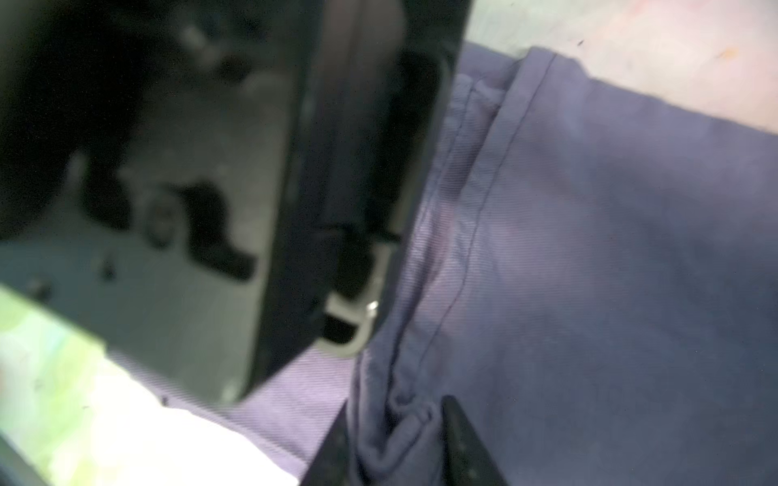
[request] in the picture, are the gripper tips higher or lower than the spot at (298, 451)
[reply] The gripper tips are higher in the picture.
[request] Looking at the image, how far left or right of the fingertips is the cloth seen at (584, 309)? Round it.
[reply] Maybe 0.09 m right.
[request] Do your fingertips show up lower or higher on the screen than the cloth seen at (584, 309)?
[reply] In the 2D image, the fingertips appear lower than the cloth seen at (584, 309).
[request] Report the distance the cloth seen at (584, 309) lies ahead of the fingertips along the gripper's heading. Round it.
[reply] Around 0.05 m forward.
